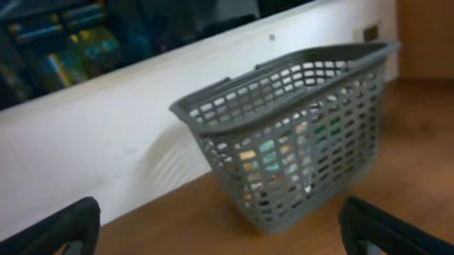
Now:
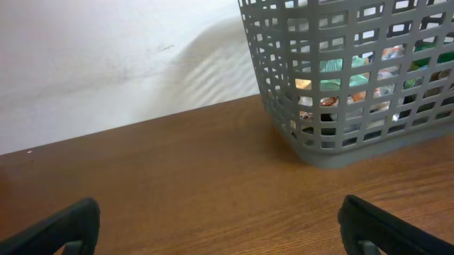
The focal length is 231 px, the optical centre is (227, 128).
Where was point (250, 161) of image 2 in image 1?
[220, 239]
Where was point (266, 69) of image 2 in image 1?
[216, 165]
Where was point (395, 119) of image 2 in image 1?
[307, 190]
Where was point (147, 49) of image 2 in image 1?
[117, 155]
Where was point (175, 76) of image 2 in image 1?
[144, 171]
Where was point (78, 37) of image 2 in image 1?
[54, 160]
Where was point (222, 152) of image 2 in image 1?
[196, 235]
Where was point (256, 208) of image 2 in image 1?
out of view
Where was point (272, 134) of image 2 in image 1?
[233, 208]
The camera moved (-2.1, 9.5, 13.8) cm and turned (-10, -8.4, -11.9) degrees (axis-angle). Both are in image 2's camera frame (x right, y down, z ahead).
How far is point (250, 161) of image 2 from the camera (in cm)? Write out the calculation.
Match in image 1: (220, 239)
Lens distortion: small
With the camera's turn undone = (220, 239) rotated by (10, 8.4, 11.9) degrees = (236, 193)
Parallax in y = 193 − 161 = 32 px
Pixels from centre = 193 − 128 = 65 px
Depth = (focal length × move down − pixels from centre × move ahead) ÷ parallax = (231 × 9.5 − 65 × 13.8) ÷ 32 = (2194.5 − 897) ÷ 32 = 1297.5 ÷ 32 = 40.5 cm
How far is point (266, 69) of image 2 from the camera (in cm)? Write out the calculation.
Match in image 1: (216, 165)
Lens distortion: small
With the camera's turn undone = (216, 165) rotated by (10, 8.4, 11.9) degrees = (247, 125)
Parallax in y = 125 − 69 = 56 px
Pixels from centre = 125 − 128 = -3 px
Depth = (focal length × move down − pixels from centre × move ahead) ÷ parallax = (231 × 9.5 − (-3) × 13.8) ÷ 56 = (2194.5 − (-41.4)) ÷ 56 = 2235.9 ÷ 56 = 39.9 cm
